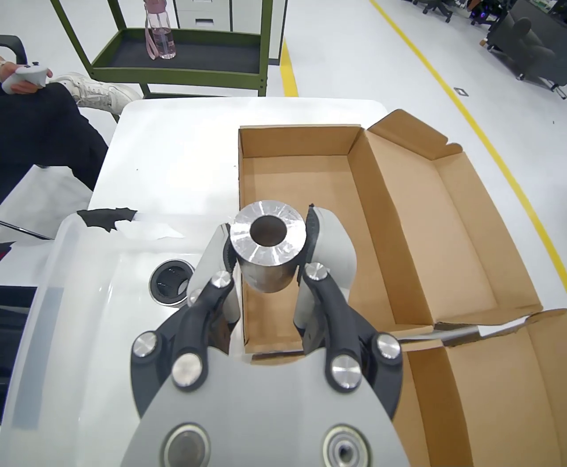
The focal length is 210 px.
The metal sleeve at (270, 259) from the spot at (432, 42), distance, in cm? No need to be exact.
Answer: about 302 centimeters
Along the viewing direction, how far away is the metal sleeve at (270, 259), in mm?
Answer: about 101 millimeters
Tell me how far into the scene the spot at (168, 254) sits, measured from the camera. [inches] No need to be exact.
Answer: about 12 inches
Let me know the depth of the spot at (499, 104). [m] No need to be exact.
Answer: about 1.56 meters
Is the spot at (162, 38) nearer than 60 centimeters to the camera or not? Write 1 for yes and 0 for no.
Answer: 0
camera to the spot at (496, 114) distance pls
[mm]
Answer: about 1479 millimeters
